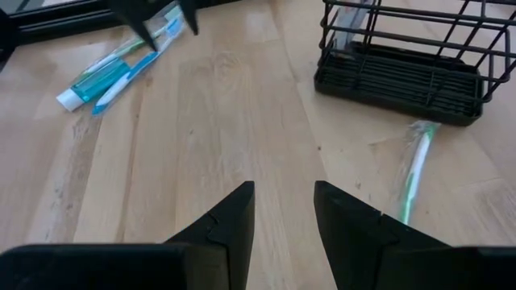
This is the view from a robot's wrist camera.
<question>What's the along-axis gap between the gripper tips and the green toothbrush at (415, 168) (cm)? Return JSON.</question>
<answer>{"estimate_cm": 11}</answer>
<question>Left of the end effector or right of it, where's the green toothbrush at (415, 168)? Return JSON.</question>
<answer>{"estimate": "right"}</answer>
